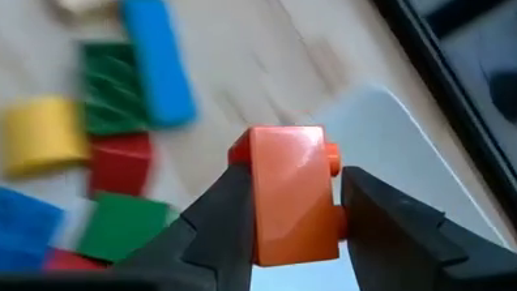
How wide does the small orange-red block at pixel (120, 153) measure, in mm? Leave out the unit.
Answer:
28
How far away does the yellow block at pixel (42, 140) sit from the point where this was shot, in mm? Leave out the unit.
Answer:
187
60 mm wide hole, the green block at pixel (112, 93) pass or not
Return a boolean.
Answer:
True
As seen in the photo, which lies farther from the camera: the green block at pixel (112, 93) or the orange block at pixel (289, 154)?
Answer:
green block
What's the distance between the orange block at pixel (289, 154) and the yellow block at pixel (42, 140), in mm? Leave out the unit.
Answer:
135
